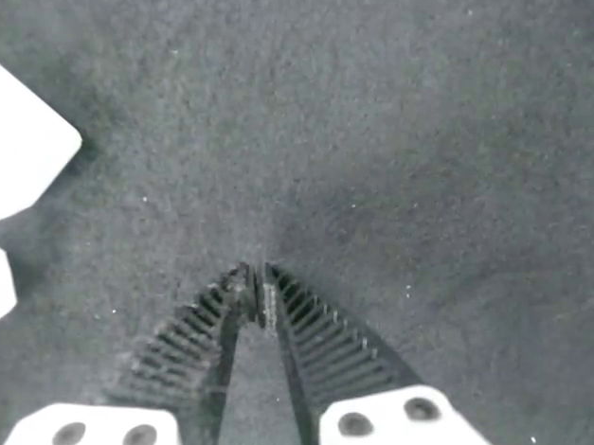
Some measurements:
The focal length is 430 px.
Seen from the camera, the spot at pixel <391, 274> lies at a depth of 140 mm.
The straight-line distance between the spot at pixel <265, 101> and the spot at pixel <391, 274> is 67 mm.
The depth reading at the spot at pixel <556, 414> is 157 mm.
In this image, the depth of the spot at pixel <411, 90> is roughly 125 mm.
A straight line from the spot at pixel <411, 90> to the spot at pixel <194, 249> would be 81 mm long.
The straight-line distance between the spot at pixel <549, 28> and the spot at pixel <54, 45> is 139 mm.
